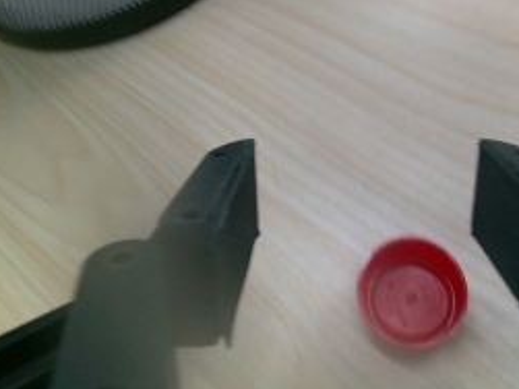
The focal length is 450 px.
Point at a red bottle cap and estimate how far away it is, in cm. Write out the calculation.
Location: (412, 280)
Edge pixels: (358, 292), (466, 292)
Span in pixels = 466 - 358 = 108 px
Real span: about 3.3 cm
Distance from the camera = focal length * real span / span in pixels = 450 * 3.3 / 108 = 13.8 cm
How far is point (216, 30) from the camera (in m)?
0.233
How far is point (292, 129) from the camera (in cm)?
19.0
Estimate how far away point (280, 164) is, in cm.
18.2
